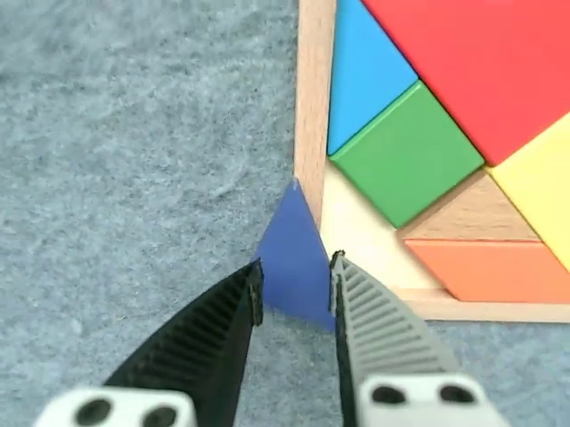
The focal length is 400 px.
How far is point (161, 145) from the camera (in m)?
0.137
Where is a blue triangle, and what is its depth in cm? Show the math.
Location: (372, 73)
Endpoints: (331, 76), (414, 82)
Apparent size = √((414 - 331)² + (82 - 76)²) = 83 px
True size ≈ 2.4 cm
Distance = focal length · true size / apparent size = 400 · 2.4 / 83 = 11.6 cm
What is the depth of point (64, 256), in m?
0.156
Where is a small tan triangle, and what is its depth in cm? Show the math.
Location: (476, 211)
Endpoints: (469, 238), (470, 175)
Apparent size = √((470 - 469)² + (238 - 175)²) = 63 px
True size ≈ 2.2 cm
Distance = focal length · true size / apparent size = 400 · 2.2 / 63 = 14.0 cm
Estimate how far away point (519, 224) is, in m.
0.136
